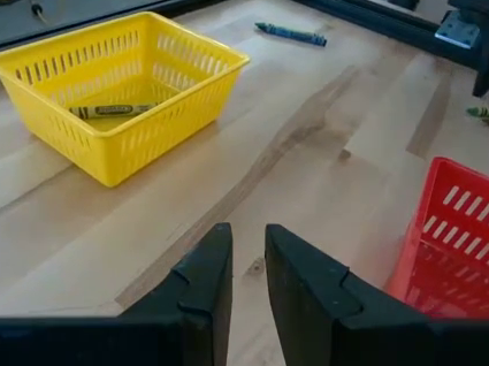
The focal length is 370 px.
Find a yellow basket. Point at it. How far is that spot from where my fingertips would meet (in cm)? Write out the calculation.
Where the fingertips would meet: at (250, 240), depth ≈ 11.0 cm
Yellow basket: at (121, 85), depth ≈ 32.9 cm
Forward = object depth - fingertip depth = 32.9 - 11.0 = 21.9 cm
Right of the fingertips ≈ -9.4 cm
Down from the fingertips ≈ -9.8 cm
Total distance = √(forward² + right² + down²) = √(21.9² + (-9.4)² + (-9.8)²) = 25.8 cm
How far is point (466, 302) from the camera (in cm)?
22.1
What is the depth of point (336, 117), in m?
0.35
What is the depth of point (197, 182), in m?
0.26
